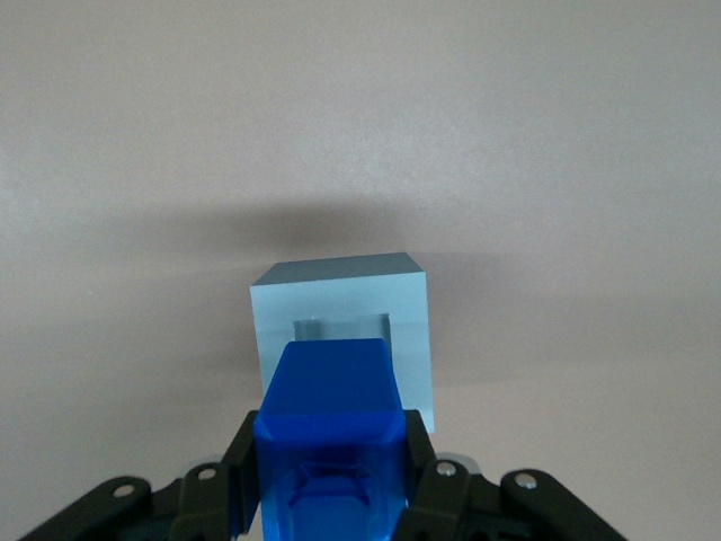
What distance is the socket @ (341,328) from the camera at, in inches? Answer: Approximately 8.9 in.
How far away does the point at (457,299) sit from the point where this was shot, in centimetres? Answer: Approximately 30.4 cm.
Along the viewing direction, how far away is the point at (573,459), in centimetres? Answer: Approximately 32.4 cm.
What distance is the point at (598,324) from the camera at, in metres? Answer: Approximately 0.309 m.
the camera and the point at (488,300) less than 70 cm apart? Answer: Yes.
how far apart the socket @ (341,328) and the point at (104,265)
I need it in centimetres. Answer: Approximately 18.2 cm.
